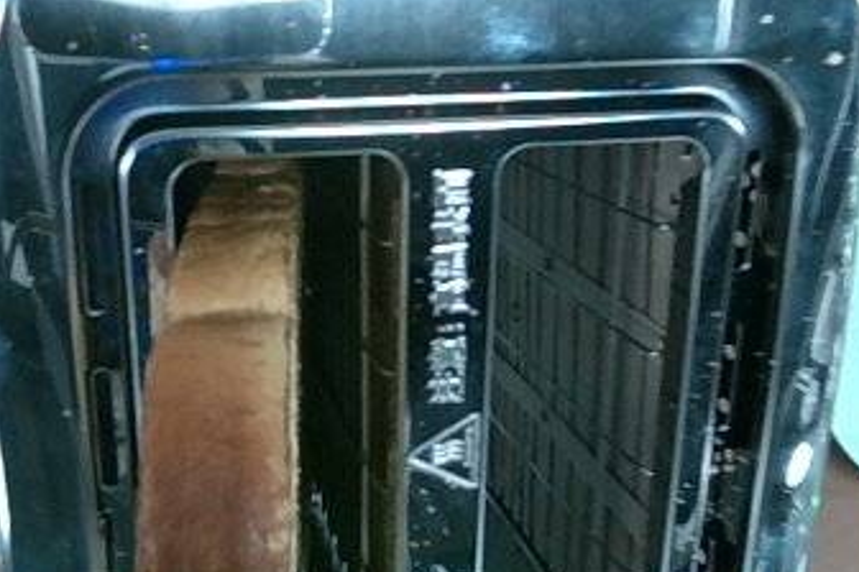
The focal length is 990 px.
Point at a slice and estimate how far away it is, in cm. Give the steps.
Location: (223, 445)
Edge pixels: (142, 426), (298, 428)
Apparent size = sqrt((298 - 142)^2 + (428 - 426)^2) = 156 px
True size: about 1.9 cm
Depth = focal length * true size / apparent size = 990 * 1.9 / 156 = 12.1 cm
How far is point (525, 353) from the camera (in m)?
0.236
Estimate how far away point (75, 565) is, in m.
0.163
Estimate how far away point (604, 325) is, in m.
0.198
